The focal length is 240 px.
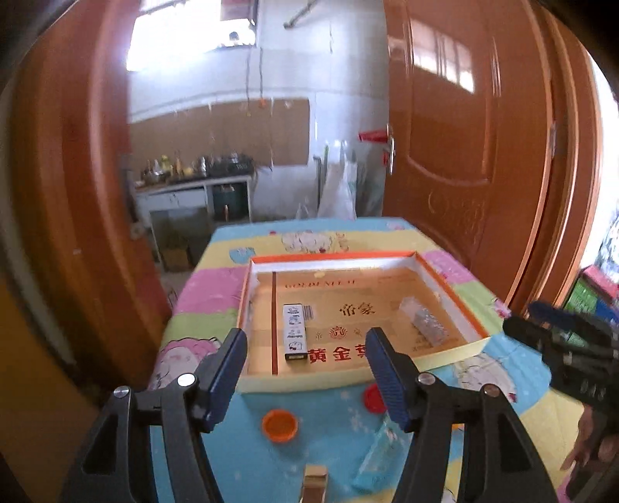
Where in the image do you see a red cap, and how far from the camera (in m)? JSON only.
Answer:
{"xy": [374, 398], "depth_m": 0.196}

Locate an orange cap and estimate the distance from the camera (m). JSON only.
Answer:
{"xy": [280, 425], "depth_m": 0.174}

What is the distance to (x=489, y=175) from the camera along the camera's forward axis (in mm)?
506

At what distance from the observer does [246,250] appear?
479 millimetres

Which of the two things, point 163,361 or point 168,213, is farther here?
point 168,213

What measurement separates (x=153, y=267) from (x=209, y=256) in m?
0.188

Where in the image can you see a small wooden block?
(314, 483)

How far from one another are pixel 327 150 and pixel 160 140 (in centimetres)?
158.9

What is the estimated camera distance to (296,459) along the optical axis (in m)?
0.151

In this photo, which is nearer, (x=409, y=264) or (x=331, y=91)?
(x=409, y=264)

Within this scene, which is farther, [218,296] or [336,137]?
[336,137]

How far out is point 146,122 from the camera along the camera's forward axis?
4.960ft

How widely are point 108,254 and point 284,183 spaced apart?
2.035m

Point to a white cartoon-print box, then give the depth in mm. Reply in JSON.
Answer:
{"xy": [294, 331], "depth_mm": 266}

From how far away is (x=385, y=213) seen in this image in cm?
118.6

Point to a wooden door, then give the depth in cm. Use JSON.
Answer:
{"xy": [464, 154], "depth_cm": 58.5}

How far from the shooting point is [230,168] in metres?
1.513

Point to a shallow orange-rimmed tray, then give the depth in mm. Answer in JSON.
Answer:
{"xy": [332, 256], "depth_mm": 396}

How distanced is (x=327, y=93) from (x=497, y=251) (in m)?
2.000

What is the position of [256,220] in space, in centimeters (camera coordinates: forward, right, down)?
(216.0, -47.6, -46.9)

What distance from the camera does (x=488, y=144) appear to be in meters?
0.473

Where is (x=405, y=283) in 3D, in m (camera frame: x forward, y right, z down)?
(0.370, 0.162, 0.021)

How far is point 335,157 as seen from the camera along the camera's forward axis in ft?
6.767
